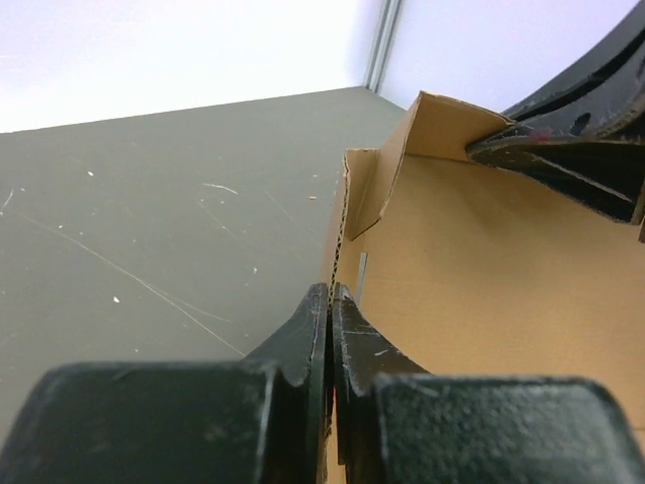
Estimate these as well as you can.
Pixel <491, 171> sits 9 in from the camera.
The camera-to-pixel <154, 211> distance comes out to 15 in.
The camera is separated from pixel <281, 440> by 2 in.
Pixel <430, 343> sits 8 in from the camera.
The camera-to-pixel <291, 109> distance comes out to 25 in.
